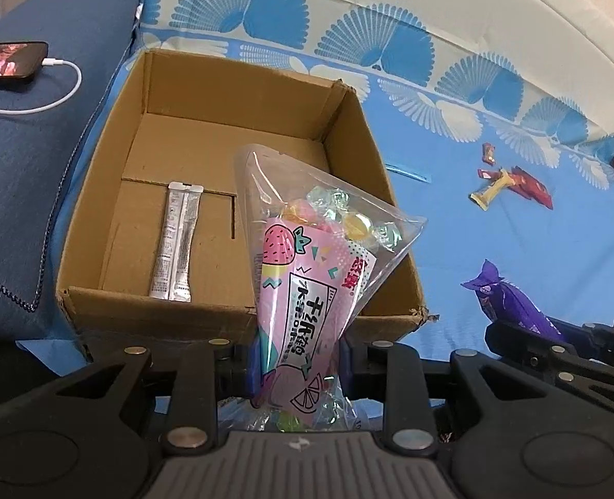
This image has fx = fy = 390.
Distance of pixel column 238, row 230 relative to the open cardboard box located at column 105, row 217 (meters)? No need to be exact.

0.15 m

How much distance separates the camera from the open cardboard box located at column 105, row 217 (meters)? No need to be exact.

0.35 m

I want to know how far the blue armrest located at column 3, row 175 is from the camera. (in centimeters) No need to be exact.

25 cm

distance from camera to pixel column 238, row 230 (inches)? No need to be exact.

17 in

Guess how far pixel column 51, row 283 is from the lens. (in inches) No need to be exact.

13 in

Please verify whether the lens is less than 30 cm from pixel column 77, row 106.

No

